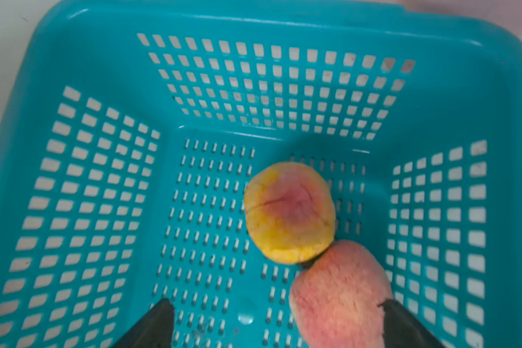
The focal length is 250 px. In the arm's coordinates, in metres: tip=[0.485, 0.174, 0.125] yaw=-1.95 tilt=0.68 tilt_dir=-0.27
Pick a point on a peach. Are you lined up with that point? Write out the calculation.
Peach: at (338, 293)
Going straight down, the gripper lands at: (286, 270)
Offset right in the picture ≈ 0.032 m
Offset up in the picture ≈ -0.003 m
Picture right, in the arm's axes = (cos(yaw), sin(yaw)) = (cos(-1.95), sin(-1.95)) = (-0.370, -0.929)
Picture up, in the arm's axes = (-sin(yaw), cos(yaw)) = (0.929, -0.370)
Move = offset right × picture right + offset up × picture up = 0.032 × (-0.370, -0.929) + (-0.003) × (0.929, -0.370) = (-0.015, -0.029) m
New position = tip + move = (0.485, 0.174) + (-0.015, -0.029) = (0.470, 0.145) m
Distance to move = √((-0.015)² + (-0.029)²) = 0.033 m
Lined up (within 0.02 m)? 0.033 ≥ 0.02, so no
